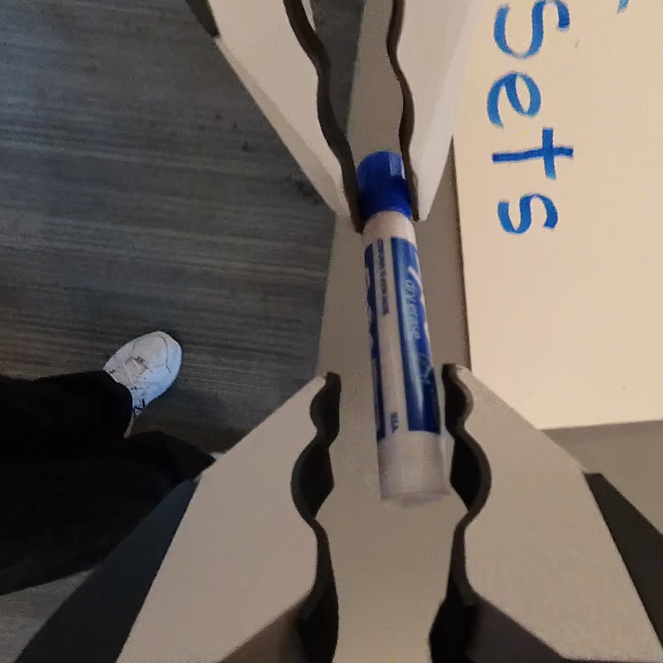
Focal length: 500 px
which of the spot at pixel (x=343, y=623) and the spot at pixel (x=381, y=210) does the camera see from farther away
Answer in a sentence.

Of the spot at pixel (x=343, y=623) and the spot at pixel (x=381, y=210), the one sitting further away is the spot at pixel (x=343, y=623).

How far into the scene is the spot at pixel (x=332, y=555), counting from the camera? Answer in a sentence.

The camera sees the spot at pixel (x=332, y=555) at a depth of 25.6 centimeters.

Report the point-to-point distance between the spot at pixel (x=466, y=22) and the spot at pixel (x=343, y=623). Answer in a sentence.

As the crow flies, the spot at pixel (x=466, y=22) to the spot at pixel (x=343, y=623) is 26.2 centimeters.

